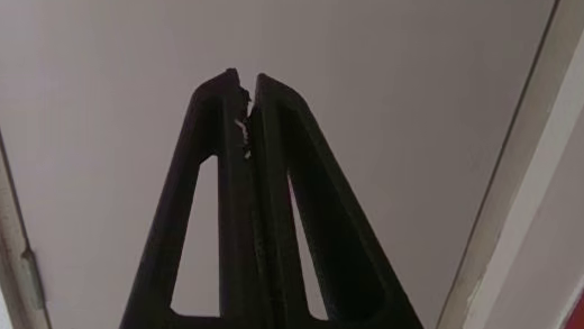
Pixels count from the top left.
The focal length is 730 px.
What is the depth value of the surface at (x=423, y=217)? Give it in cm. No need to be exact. about 83cm
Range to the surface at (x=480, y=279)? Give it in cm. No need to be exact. about 90cm
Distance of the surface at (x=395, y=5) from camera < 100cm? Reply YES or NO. YES
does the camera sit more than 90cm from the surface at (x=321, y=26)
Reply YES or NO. NO
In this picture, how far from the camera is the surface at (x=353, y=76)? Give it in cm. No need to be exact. about 68cm
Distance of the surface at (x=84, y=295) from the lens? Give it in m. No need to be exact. about 0.88m
